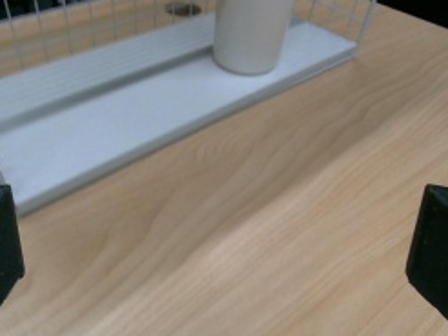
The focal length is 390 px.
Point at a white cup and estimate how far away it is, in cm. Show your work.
Position in the image: (254, 11)
Opposite edges: (214, 31), (285, 31)
Span in the image = 285 - 214 = 71 px
True span: about 6.2 cm
Distance from the camera = focal length * true span / span in the image = 390 * 6.2 / 71 = 34.1 cm
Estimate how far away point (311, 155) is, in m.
0.32
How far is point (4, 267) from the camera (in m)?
0.08
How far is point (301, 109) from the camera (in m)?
0.36
